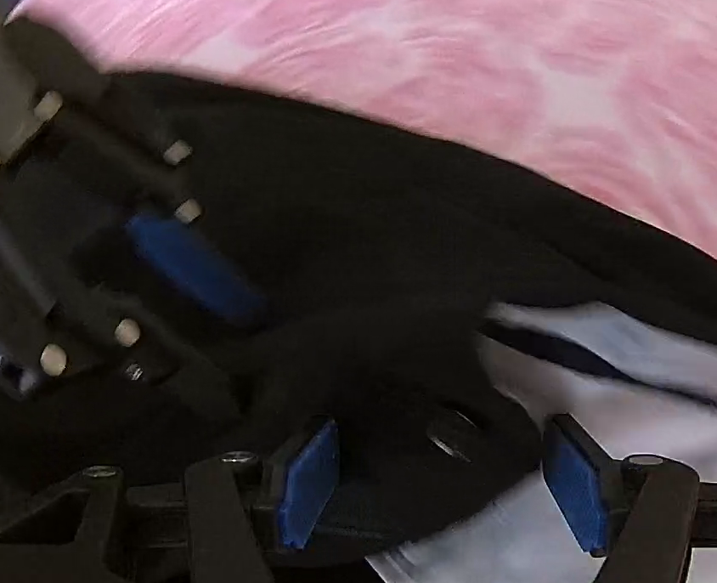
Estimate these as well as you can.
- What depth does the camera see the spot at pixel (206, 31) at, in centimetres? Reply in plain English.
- The camera is separated from the spot at pixel (206, 31) by 50 cm.
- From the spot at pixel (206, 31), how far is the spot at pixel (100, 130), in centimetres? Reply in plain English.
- Going straight from the spot at pixel (206, 31) to the spot at pixel (100, 130) covers 36 cm.
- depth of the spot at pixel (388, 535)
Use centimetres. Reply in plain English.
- In this image, the depth of the spot at pixel (388, 535) is roughly 17 cm.
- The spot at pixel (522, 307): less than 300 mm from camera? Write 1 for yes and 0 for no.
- 1
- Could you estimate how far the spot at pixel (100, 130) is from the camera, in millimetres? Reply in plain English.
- In this image, the depth of the spot at pixel (100, 130) is roughly 189 mm.
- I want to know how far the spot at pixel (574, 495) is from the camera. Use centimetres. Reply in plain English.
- The range from the camera to the spot at pixel (574, 495) is 11 cm.
